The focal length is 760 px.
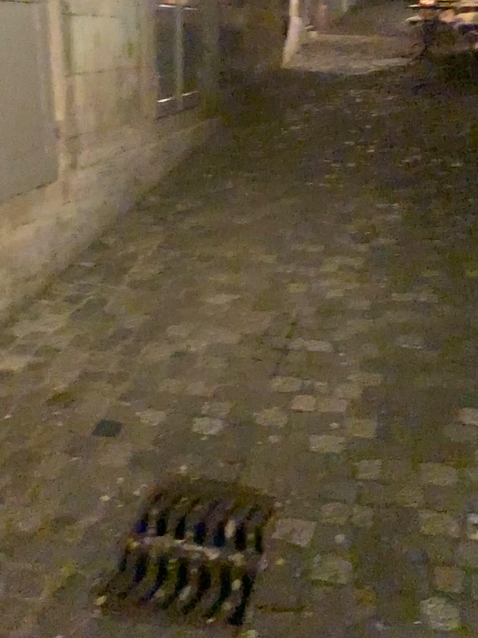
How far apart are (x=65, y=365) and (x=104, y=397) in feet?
0.92

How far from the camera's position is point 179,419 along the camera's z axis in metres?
2.58

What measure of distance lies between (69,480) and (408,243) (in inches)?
93.6

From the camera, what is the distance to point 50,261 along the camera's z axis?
3617 millimetres

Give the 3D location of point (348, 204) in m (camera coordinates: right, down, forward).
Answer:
(0.66, -0.70, 4.61)

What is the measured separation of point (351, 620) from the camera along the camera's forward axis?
5.90ft

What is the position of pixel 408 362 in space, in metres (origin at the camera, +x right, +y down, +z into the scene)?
(0.63, 0.16, 2.88)

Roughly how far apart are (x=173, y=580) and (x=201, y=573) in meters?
0.08

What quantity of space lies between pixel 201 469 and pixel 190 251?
5.88 feet

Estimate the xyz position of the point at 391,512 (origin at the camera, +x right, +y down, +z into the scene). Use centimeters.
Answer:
(41, 52, 213)

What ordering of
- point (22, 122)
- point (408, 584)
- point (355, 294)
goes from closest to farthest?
point (408, 584)
point (22, 122)
point (355, 294)

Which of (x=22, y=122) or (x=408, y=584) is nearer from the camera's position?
(x=408, y=584)

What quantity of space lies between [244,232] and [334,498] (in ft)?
7.31

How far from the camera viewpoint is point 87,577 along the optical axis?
1951mm

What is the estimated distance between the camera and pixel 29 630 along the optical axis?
1.77 meters

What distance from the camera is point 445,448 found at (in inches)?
94.2

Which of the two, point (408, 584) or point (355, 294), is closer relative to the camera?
point (408, 584)

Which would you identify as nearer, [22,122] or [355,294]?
[22,122]

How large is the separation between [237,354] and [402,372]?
620mm

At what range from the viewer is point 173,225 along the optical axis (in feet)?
14.0

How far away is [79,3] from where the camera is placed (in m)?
3.68

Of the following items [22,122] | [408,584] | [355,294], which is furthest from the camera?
[355,294]

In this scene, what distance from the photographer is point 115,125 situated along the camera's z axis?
435cm
